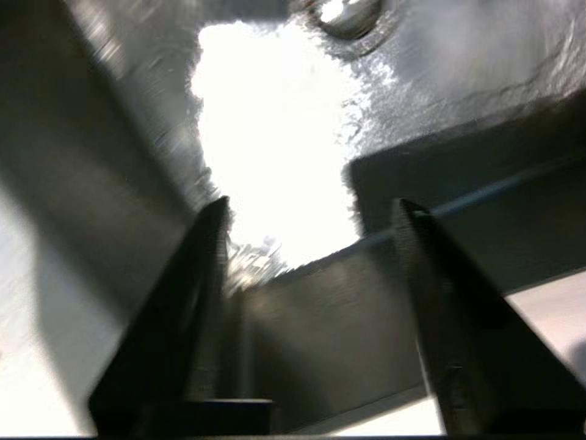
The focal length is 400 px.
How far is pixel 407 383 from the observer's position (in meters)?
0.340

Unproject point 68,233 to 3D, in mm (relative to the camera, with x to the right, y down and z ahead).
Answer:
(-172, 11, 297)

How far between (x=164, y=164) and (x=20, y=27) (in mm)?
175

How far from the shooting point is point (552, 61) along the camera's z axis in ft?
1.393

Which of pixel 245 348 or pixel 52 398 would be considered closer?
pixel 52 398

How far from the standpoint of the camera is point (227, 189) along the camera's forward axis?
464 mm

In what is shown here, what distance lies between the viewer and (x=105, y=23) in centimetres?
37.4

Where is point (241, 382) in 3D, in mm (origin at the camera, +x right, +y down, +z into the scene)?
(-52, 163, 393)

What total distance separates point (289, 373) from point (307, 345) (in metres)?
0.038

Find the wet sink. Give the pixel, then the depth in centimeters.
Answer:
[282, 122], 45.2 centimeters

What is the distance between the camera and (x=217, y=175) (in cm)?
46.0

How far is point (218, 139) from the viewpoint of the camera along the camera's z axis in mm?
445

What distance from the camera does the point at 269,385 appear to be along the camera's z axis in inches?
15.50

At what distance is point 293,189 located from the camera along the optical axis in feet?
1.549

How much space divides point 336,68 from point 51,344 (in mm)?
372

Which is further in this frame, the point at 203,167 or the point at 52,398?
the point at 203,167

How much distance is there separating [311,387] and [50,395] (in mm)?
218
